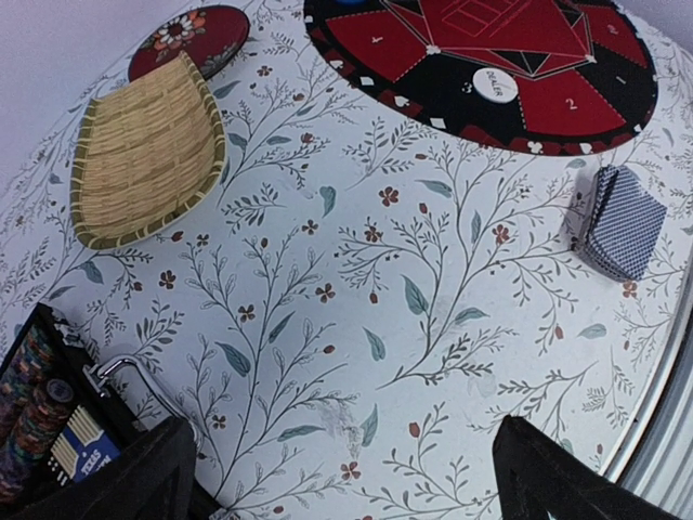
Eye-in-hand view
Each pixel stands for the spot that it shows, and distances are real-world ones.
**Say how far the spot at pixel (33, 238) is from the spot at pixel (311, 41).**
Estimated: 38.7 cm.

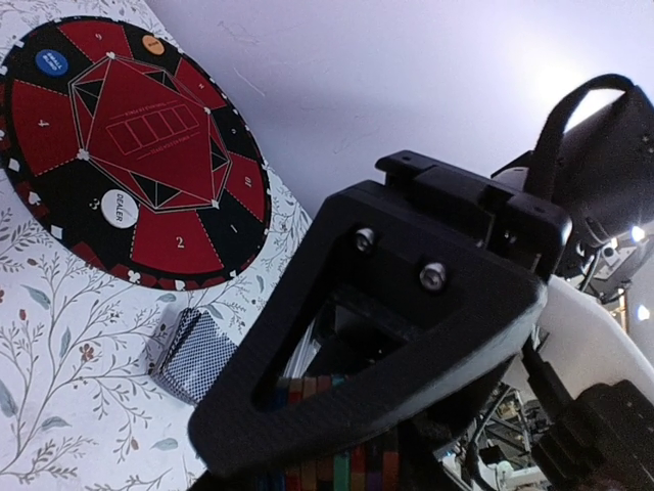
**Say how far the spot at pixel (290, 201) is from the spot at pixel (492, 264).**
Estimated: 63.0 cm.

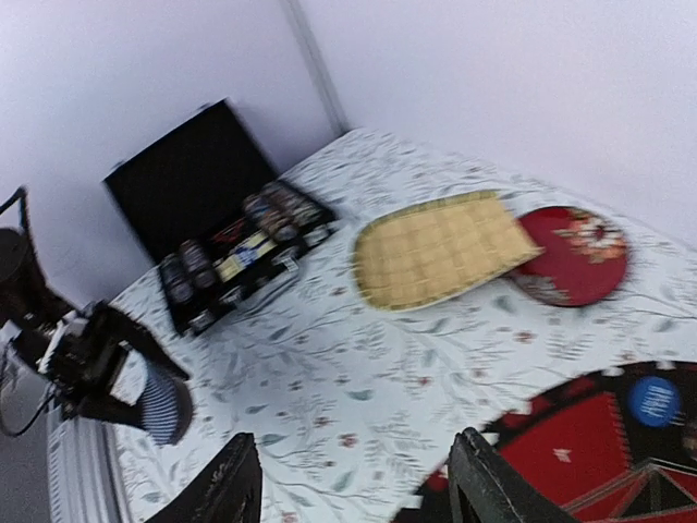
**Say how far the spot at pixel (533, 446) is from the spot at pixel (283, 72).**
Estimated: 80.4 cm.

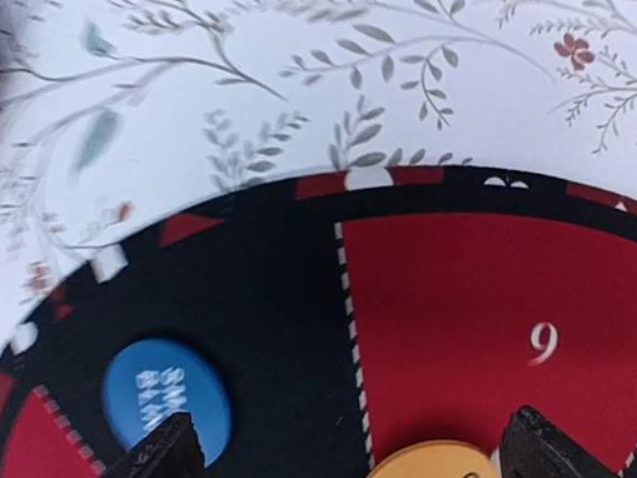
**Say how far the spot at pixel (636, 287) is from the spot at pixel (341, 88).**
Estimated: 12.0 cm.

